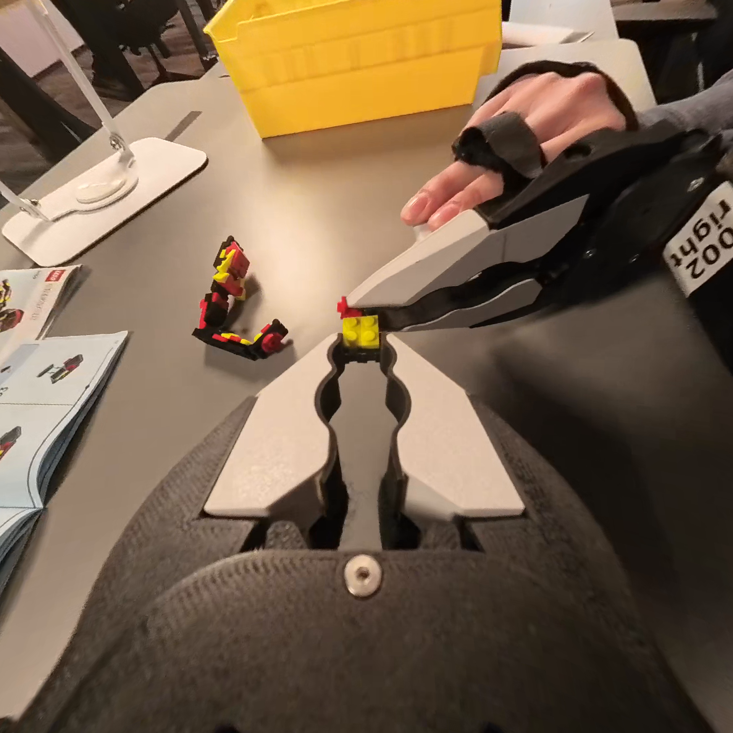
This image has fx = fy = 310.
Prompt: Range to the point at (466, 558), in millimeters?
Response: I'd estimate 52 mm.

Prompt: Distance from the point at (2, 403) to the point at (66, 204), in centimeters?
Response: Roughly 28.3 cm.

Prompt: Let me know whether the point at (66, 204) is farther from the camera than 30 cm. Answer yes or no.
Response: Yes.

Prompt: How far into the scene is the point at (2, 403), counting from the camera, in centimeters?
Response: It's about 22.3 cm away.

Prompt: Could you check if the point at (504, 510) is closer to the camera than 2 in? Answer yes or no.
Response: No.

